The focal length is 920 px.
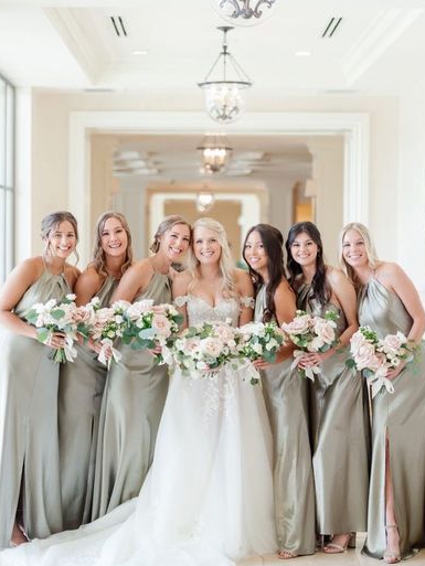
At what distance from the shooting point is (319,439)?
4.60 metres

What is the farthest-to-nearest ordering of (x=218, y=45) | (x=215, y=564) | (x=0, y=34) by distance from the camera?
(x=218, y=45) > (x=0, y=34) > (x=215, y=564)

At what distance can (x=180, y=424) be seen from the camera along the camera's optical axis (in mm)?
4537

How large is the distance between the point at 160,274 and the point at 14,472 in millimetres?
1250

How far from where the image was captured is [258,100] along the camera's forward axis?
10169 mm

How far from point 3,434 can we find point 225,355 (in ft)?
3.88

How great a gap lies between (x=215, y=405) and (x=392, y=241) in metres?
6.11

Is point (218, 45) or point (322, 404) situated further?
point (218, 45)

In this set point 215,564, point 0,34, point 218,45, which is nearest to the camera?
point 215,564

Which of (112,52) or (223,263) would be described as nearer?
(223,263)

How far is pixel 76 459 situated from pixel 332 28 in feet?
16.0

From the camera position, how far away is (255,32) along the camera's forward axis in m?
8.32

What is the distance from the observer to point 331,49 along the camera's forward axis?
887 centimetres

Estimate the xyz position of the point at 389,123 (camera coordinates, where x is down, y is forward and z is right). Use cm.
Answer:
(-176, 1018, 195)

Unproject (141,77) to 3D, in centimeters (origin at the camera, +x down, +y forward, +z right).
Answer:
(-213, 953, -73)

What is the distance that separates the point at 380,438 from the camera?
4.55m

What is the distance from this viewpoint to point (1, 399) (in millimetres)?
4547

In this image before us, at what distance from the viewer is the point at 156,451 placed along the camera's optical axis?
15.0ft

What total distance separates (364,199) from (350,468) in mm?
5959

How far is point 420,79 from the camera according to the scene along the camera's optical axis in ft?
30.3

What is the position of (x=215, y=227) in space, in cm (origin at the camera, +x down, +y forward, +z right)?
(-28, 471, 2)

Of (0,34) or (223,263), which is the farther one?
(0,34)

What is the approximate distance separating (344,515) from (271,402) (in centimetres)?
67
